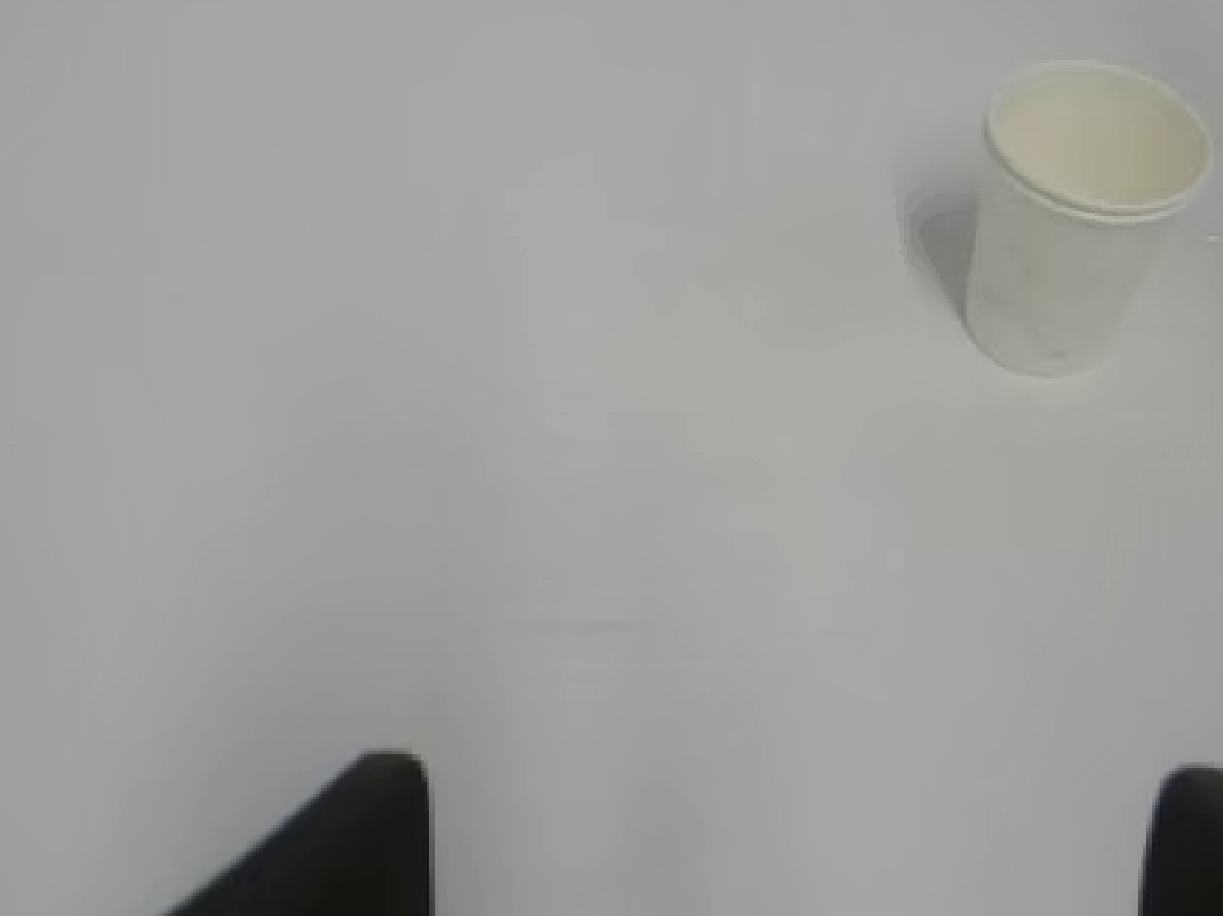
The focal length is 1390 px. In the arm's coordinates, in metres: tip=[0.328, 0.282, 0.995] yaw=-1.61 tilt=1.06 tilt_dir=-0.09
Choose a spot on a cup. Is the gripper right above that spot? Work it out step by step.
Cup: pixel (1096, 149)
Spot straight below the gripper: below the image
Gap right in the image ≈ 0.115 m
Gap up in the image ≈ 0.322 m
Image right, in the arm's axes = (cos(yaw), sin(yaw)) = (cos(-1.61), sin(-1.61)) = (-0.039, -0.999)
Image up, in the arm's axes = (-sin(yaw), cos(yaw)) = (0.999, -0.039)
Move = gap right × image right + gap up × image up = 0.115 × (-0.039, -0.999) + 0.322 × (0.999, -0.039) = (0.317, -0.127) m
Target = tip + move = (0.328, 0.282) + (0.317, -0.127) = (0.645, 0.155) m
Length of the move = √(0.317² + (-0.127)²) = 0.341 m
Lined up (within 0.02 m)? 0.341 ≥ 0.02, so no
